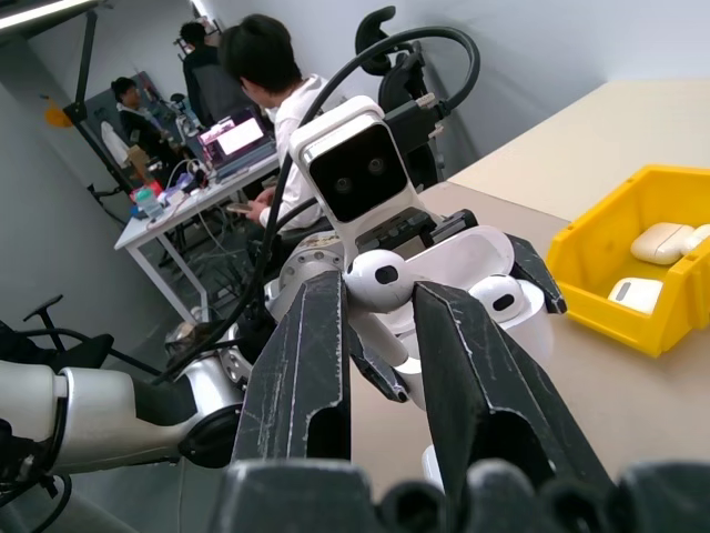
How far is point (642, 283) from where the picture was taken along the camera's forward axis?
0.369 m

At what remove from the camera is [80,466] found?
0.280 meters

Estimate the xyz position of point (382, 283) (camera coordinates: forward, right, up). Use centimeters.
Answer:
(9.9, 0.7, -0.4)

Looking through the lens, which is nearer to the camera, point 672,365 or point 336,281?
point 336,281

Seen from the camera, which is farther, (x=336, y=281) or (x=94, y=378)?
(x=94, y=378)

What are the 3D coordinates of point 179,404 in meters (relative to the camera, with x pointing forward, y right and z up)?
(0.330, -0.129, -0.105)

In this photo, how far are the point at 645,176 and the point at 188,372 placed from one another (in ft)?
1.468

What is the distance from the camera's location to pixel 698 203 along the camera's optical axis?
1.273 feet

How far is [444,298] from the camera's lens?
0.270 ft

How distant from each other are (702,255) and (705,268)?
11 mm

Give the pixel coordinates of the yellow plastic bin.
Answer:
(599, 291)

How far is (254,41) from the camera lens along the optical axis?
3.460 feet

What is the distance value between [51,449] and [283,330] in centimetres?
27.4

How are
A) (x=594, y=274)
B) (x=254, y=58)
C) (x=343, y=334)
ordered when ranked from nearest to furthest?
(x=343, y=334) < (x=594, y=274) < (x=254, y=58)

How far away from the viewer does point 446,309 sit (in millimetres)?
78

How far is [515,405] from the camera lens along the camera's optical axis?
0.200 feet

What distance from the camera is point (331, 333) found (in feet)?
0.233

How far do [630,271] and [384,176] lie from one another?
328 millimetres
